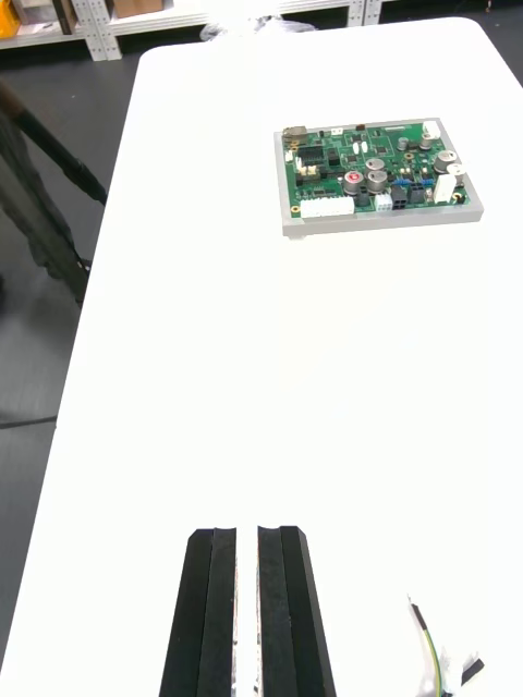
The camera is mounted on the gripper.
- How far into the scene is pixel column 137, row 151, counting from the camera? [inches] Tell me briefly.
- I'd estimate 30.3 in.
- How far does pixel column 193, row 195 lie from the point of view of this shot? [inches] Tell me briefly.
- 27.4 in or so.
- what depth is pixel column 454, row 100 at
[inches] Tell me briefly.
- About 30.6 in from the camera.
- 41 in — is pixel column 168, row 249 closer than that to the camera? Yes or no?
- Yes.
